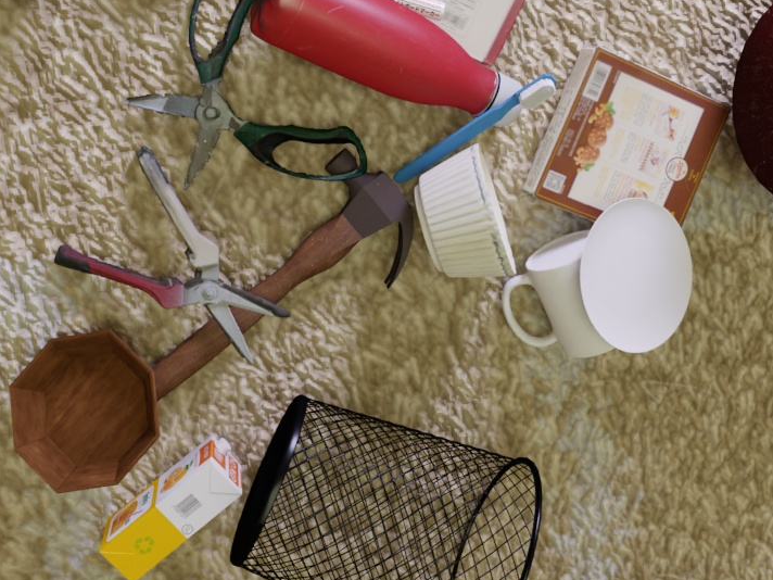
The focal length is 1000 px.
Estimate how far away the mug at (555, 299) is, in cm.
89.8
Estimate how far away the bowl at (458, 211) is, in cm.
84.3
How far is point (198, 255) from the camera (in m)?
0.812
